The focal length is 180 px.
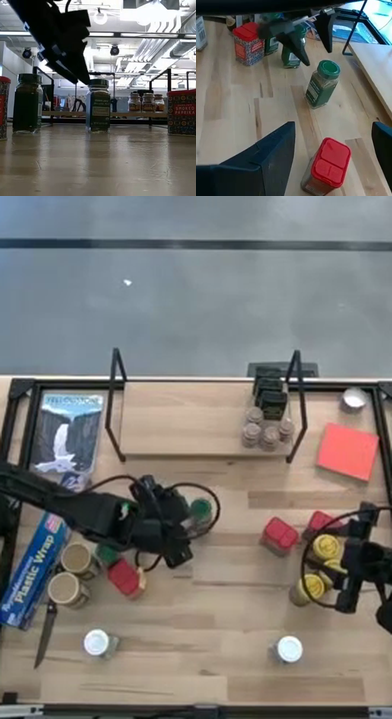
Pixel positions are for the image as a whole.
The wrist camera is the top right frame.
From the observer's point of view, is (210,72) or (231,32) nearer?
(210,72)

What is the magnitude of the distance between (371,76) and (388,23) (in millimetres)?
3154

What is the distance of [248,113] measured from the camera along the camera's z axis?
0.370 meters

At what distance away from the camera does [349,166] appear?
1.083 feet

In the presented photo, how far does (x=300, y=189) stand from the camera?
293mm

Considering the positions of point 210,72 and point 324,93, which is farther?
point 210,72

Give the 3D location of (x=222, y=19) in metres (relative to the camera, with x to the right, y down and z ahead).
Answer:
(-0.209, -0.235, 0.558)

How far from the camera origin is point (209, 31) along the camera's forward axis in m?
0.512

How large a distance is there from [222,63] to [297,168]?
0.301 meters

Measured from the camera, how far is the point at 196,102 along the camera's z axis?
1.206 ft

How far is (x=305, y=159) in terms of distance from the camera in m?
0.326

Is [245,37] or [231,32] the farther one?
[231,32]

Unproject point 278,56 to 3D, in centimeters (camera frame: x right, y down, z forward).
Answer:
(-4.1, -11.6, 50.0)

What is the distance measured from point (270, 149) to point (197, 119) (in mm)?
319

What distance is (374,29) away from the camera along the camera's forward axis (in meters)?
0.699

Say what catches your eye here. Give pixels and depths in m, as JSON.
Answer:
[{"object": "red tin", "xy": [328, 164], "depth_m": 0.242}]

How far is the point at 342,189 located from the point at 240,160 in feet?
0.971

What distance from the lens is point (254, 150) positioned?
0.071 m
